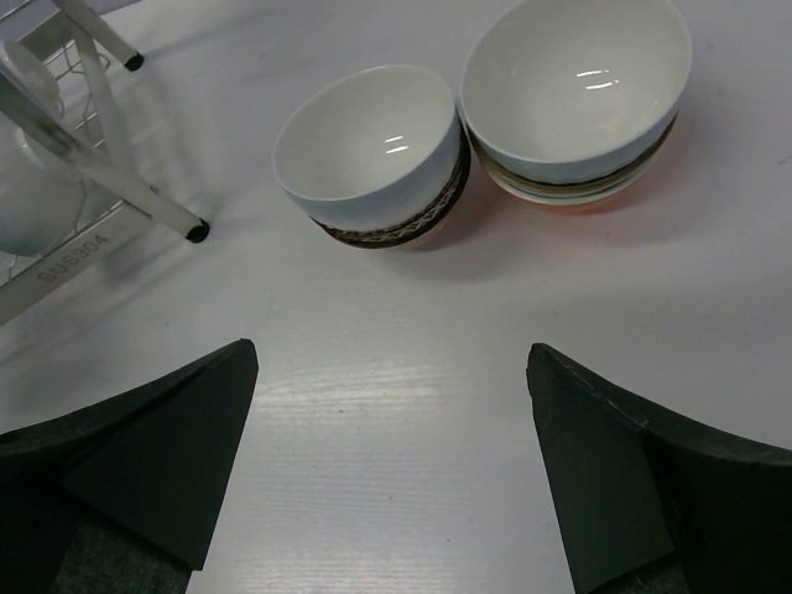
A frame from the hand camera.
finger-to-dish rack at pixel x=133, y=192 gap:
318 mm.
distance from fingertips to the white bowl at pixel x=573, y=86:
238 mm.
